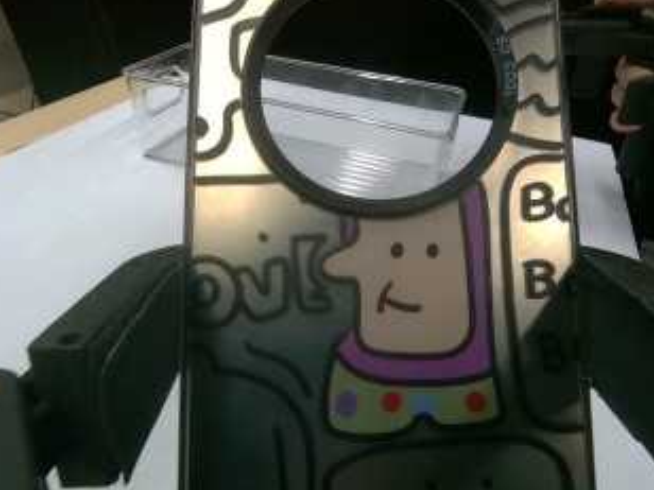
- If I drew a straight line from the spot at <96, 20> to the spot at <136, 13>, how long would it be? In inches, please. Number only.
= 4.5
- How much more remote from the camera is the spot at <96, 20> than the spot at <298, 478>? In inches, please. Number only.
= 46.6
- I want to know how far the spot at <338, 221> is from the camera. In inches, please. Number only.
= 3.3
- What's the depth to the spot at <629, 143>? In inches, please. Number only.
= 12.7
- What's the distance to the spot at <136, 13> from the camera position? In inches, please. Number only.
= 49.4
- Camera-to-spot at <336, 429> range? In inches, please. Number only.
= 3.2
- How long would a straight line from the spot at <336, 429> to the spot at <629, 143> be? In inches, please. Number only.
= 13.4
